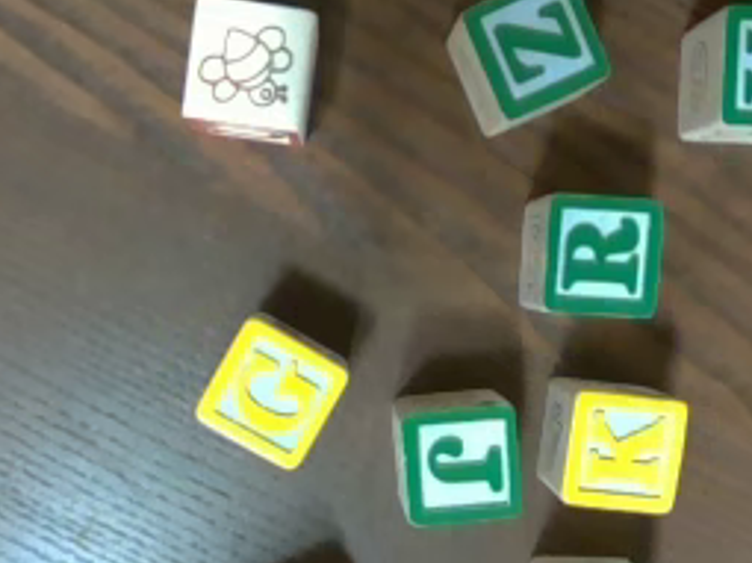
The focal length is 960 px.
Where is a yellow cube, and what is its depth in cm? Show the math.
Location: (275, 384)
Edge pixels: (242, 446), (303, 339)
Apparent span = sqrt((303 - 242)^2 + (446 - 339)^2) = 123 px
Physical span ≈ 3.2 cm
Depth = focal length * physical span / apparent span = 960 * 3.2 / 123 = 25.0 cm
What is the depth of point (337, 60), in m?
0.267
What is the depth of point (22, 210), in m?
0.268
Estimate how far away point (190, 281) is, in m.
0.271
